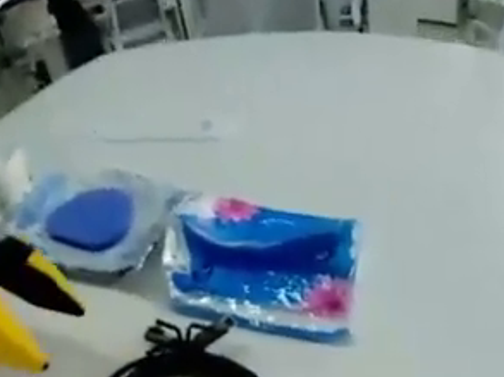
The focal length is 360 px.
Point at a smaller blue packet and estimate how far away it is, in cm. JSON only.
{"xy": [269, 269], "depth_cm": 25.0}
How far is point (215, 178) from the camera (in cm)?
36.4
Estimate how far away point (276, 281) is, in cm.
24.5
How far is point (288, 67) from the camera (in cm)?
59.9
